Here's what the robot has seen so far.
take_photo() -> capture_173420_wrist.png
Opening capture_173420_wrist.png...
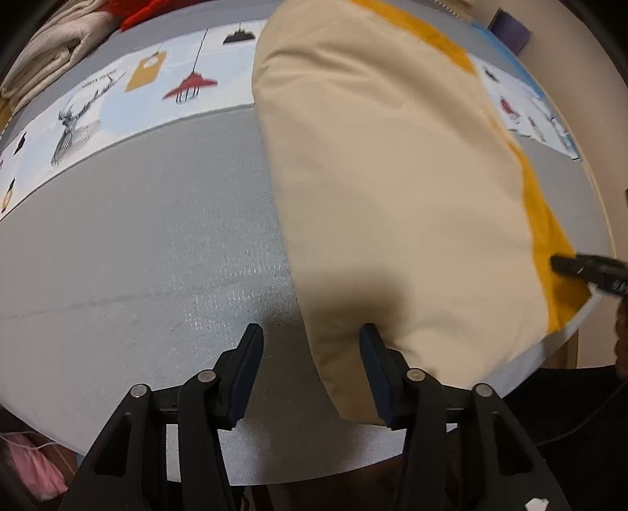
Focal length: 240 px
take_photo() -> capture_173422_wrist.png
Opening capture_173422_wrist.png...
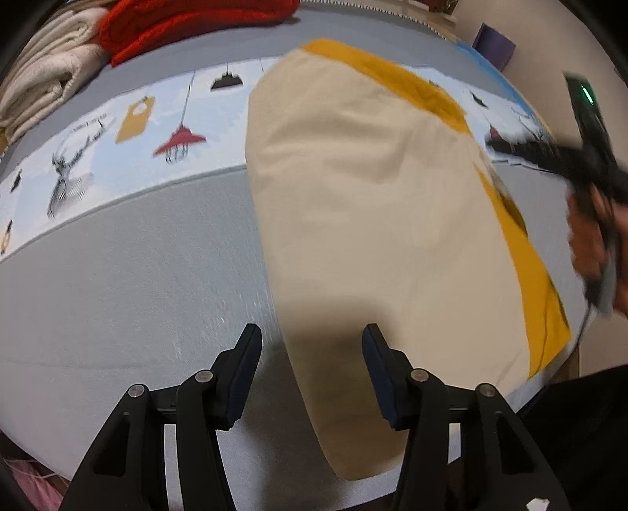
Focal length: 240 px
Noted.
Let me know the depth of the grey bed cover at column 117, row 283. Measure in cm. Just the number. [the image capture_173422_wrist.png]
19.0
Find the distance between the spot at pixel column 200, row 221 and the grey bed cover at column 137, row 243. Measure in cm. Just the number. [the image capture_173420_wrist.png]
6.8
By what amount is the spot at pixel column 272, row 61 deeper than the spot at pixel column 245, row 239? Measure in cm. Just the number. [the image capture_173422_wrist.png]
11.0
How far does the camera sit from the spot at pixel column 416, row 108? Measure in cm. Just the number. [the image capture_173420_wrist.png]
14.3
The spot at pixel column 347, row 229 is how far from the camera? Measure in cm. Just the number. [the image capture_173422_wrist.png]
14.2
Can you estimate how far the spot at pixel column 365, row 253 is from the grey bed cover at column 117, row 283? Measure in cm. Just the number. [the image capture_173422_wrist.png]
24.1
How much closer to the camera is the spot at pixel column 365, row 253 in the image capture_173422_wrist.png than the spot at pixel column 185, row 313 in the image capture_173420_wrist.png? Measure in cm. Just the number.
3.5
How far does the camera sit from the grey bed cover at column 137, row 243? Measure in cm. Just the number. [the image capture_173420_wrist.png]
17.9
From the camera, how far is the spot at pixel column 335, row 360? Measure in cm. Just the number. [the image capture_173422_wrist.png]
12.8
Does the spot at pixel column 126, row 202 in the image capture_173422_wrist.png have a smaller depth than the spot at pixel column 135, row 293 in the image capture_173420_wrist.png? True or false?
false
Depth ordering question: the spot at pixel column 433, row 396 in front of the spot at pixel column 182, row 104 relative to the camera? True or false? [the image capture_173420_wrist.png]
true
